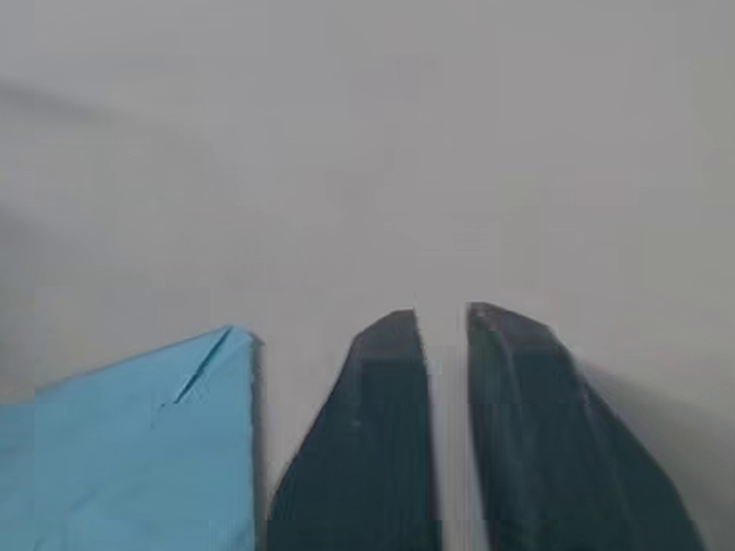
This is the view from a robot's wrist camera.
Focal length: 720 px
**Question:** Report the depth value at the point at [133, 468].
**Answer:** Roughly 0.116 metres.

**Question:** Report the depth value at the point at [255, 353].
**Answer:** Roughly 0.124 metres.

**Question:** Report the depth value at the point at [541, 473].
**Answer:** Roughly 0.065 metres.

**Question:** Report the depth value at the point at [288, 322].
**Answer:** Roughly 0.126 metres.

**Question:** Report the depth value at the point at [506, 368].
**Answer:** Roughly 0.075 metres.

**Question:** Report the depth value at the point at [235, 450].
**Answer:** Roughly 0.112 metres.

